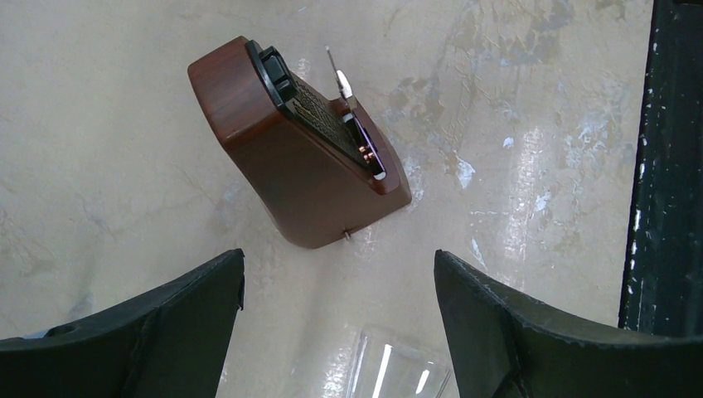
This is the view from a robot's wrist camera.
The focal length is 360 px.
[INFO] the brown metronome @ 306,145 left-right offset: Left by 0.013 m.
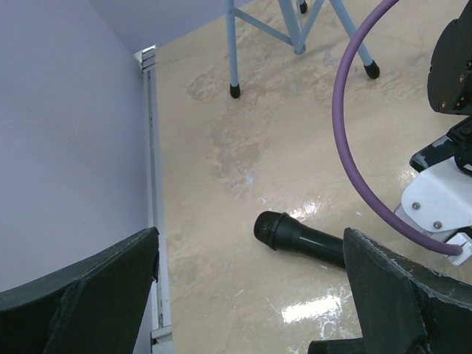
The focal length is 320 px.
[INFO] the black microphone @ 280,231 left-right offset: Right by 0.026 m.
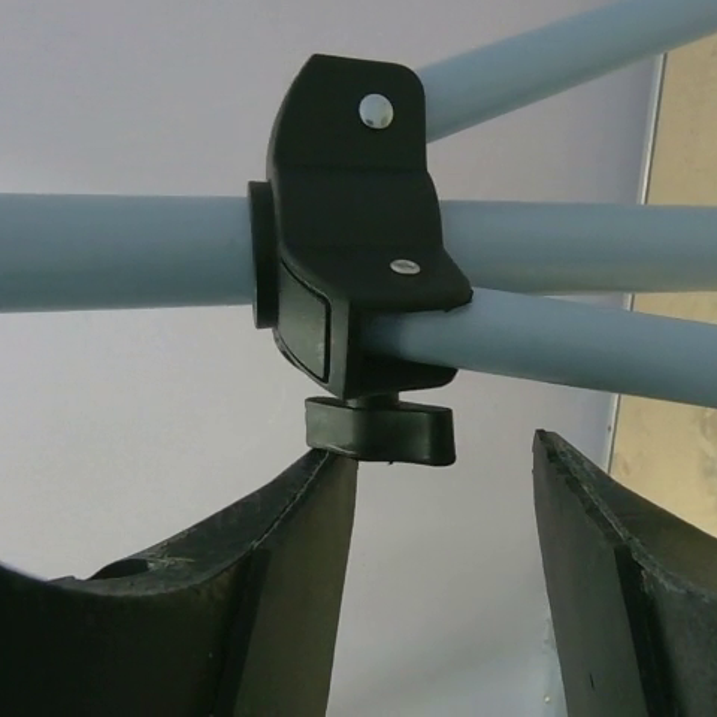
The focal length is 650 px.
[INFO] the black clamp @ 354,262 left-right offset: Left by 0.013 m.
